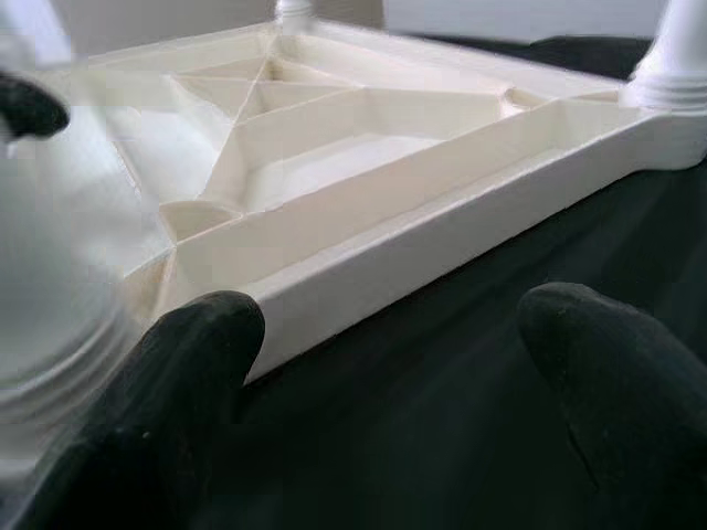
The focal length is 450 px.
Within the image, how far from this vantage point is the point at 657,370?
2.56 inches

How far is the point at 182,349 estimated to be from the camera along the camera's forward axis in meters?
0.07

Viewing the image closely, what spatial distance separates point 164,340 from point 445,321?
0.371 feet

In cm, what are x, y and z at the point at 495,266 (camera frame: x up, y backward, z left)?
(-0.3, -18.3, -5.8)

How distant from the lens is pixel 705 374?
6.3 centimetres

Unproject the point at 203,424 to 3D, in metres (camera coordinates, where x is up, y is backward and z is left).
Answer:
(-0.025, -0.069, 0.023)

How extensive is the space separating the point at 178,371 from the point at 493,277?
139 millimetres

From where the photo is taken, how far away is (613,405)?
0.07 m

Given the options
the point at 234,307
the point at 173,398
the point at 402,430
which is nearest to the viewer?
the point at 173,398

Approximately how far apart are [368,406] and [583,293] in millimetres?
77

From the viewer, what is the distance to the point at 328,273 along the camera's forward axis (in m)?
0.14

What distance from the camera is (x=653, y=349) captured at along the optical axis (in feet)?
0.23

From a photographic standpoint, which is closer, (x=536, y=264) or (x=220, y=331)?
(x=220, y=331)

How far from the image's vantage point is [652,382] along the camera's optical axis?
6.4 centimetres

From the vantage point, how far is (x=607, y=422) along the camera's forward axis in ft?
0.23

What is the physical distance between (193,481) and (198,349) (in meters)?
0.02

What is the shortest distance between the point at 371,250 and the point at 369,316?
30 millimetres

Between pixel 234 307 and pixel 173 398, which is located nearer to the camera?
pixel 173 398

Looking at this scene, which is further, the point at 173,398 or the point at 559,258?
the point at 559,258

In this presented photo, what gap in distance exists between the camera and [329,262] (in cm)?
13.8

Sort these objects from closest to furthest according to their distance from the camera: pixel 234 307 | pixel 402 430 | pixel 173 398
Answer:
pixel 173 398 < pixel 234 307 < pixel 402 430

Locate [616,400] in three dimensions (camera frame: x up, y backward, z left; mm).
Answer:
(-22, -69, -41)

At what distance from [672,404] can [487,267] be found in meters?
0.12
